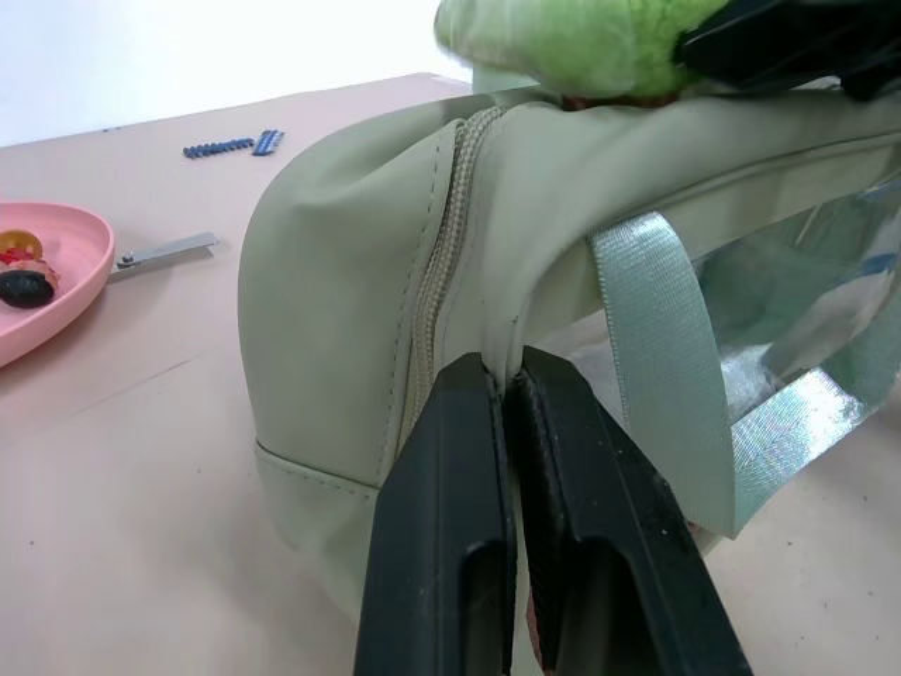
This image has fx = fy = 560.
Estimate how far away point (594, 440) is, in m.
0.069
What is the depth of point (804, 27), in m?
0.114
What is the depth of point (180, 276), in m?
0.328
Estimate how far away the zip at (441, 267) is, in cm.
12.2
